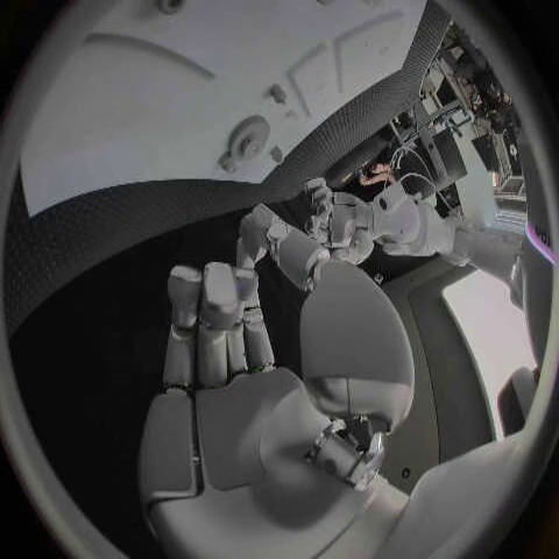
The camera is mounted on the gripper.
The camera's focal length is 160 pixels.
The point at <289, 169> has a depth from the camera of 0.386 meters.
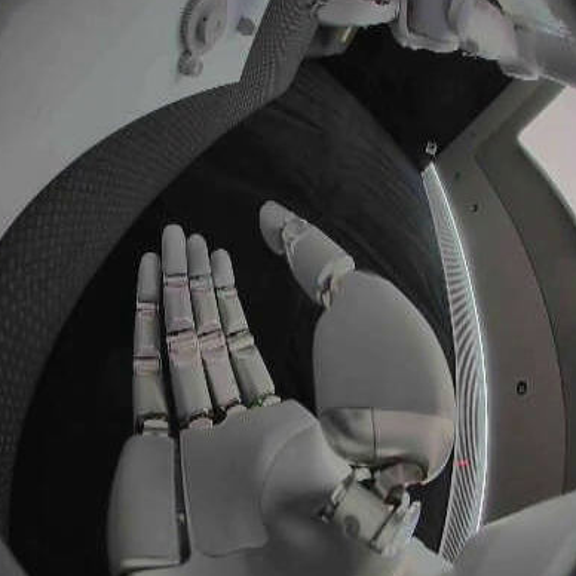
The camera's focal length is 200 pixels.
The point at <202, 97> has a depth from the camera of 0.213 meters.
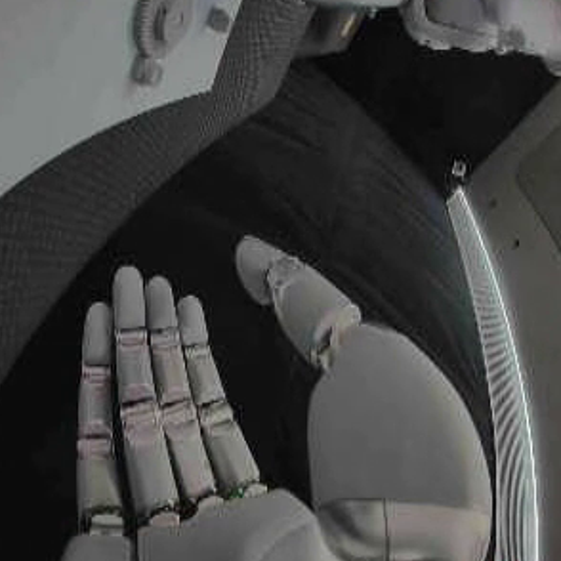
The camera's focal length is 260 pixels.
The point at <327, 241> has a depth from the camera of 1.117 meters.
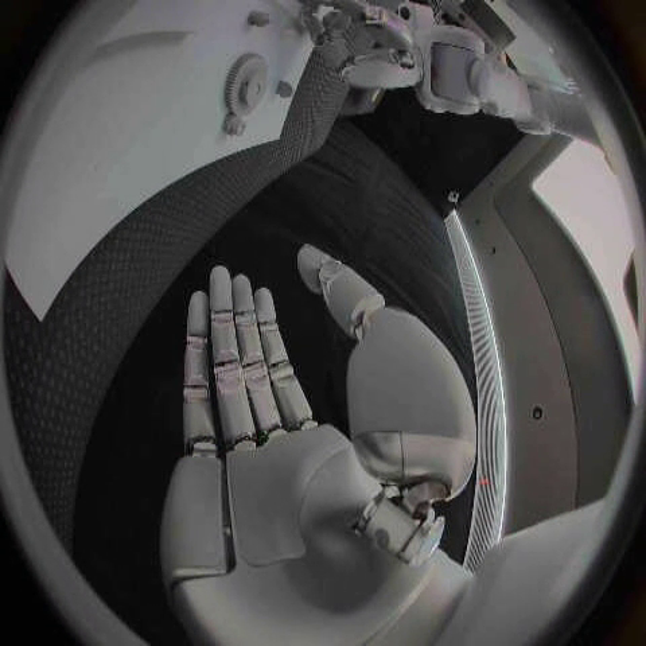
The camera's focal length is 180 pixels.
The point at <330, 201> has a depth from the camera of 1.055 meters.
